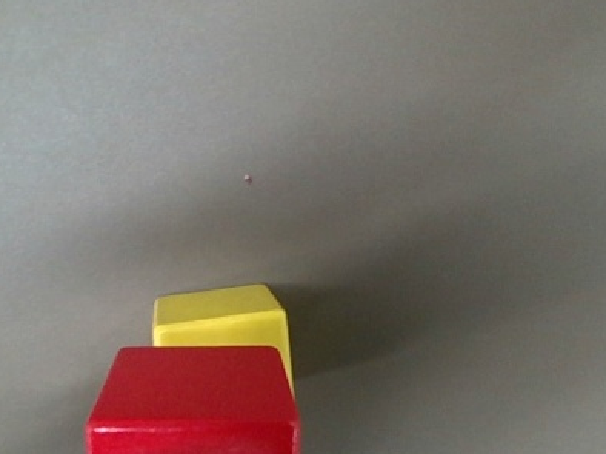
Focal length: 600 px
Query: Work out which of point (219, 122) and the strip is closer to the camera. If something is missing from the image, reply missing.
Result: missing
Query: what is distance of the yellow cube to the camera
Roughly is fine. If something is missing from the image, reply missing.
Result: 21 centimeters
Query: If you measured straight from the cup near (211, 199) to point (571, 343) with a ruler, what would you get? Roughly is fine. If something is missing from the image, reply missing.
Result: missing
